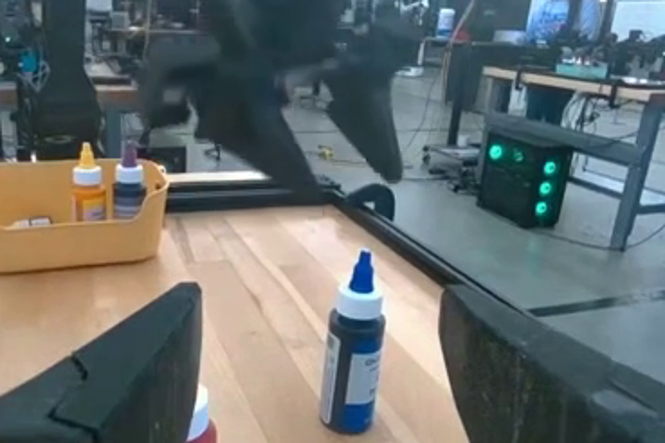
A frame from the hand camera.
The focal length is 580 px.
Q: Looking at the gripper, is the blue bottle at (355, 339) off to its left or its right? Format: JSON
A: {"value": "right"}
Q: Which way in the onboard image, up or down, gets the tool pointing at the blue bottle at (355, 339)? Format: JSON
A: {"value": "down"}
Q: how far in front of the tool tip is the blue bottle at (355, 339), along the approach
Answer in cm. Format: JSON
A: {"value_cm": 21.1}
